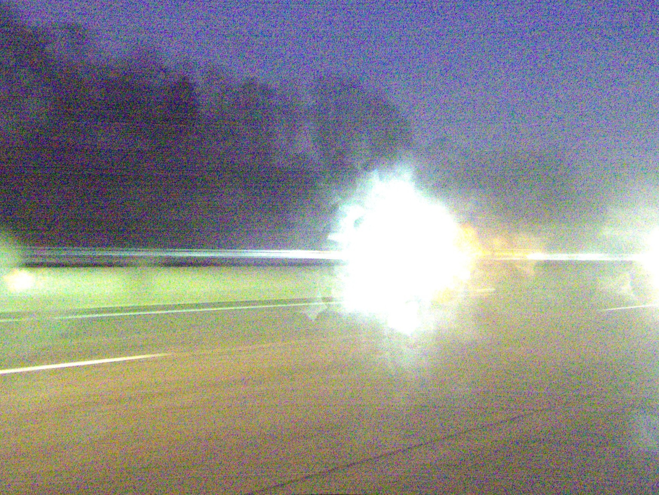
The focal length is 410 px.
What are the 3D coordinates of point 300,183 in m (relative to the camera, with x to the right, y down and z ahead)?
(-3.68, -7.64, 50.36)

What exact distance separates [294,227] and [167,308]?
3541cm

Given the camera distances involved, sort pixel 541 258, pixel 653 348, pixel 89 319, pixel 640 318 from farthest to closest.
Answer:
pixel 541 258, pixel 640 318, pixel 89 319, pixel 653 348

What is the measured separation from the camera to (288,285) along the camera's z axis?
39.9ft

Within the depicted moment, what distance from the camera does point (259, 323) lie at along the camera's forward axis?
772 cm

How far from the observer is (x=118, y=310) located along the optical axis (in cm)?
882

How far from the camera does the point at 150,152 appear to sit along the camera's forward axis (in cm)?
5032

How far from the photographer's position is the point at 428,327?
771cm

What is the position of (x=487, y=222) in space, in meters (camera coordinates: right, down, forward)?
(13.72, -2.11, 35.18)

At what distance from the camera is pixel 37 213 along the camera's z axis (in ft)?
108

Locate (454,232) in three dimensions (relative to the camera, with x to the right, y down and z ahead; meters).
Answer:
(10.18, -1.16, 32.94)

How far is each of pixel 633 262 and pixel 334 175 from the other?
4496cm

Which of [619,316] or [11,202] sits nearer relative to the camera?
[619,316]

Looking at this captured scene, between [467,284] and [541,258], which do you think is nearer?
[467,284]

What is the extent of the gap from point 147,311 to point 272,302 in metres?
3.19

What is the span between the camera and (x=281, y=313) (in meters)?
8.91

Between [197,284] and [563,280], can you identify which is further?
[563,280]

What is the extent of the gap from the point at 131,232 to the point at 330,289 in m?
29.2

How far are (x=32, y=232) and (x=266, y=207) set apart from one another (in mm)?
20106

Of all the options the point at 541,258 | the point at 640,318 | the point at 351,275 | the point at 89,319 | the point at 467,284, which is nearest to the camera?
the point at 89,319

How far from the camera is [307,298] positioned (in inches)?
480

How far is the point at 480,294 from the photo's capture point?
534 inches

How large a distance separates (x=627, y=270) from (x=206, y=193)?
34.0 m
